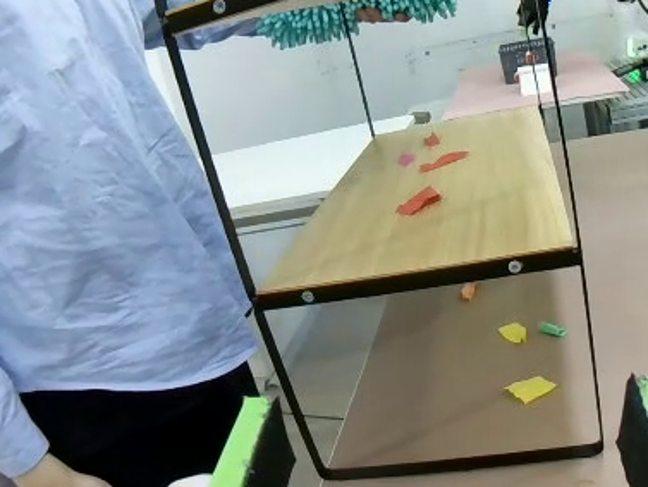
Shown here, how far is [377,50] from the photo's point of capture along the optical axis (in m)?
3.554

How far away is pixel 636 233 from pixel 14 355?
2.227ft

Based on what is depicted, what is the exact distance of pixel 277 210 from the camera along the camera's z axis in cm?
128.6

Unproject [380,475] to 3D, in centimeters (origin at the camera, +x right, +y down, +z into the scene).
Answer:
(3.8, 17.0, 43.2)

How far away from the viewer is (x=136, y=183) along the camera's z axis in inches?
23.19

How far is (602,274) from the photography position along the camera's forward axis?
0.602 meters

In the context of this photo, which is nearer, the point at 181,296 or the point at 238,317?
the point at 181,296

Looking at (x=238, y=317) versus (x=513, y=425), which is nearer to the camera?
(x=513, y=425)

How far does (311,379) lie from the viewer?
222.0 centimetres

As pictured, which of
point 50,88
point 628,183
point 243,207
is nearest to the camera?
point 50,88

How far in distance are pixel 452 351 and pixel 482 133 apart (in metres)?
0.221

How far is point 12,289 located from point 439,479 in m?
0.395

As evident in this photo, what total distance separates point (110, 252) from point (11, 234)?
98 mm

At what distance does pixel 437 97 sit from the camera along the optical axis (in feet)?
11.798

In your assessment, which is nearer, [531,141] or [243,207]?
[531,141]

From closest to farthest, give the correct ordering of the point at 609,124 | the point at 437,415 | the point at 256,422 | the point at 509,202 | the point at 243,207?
1. the point at 256,422
2. the point at 509,202
3. the point at 437,415
4. the point at 243,207
5. the point at 609,124

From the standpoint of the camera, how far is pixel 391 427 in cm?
48.6

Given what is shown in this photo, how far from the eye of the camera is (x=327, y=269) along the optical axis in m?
0.399

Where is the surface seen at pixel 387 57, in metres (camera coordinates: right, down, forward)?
(0.363, -1.099, 3.561)

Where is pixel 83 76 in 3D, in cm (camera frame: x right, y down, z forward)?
(-23.5, -15.6, 55.6)

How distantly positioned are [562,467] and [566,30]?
3.417 meters

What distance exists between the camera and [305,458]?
186.3 centimetres

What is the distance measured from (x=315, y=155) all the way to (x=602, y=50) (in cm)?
254.7
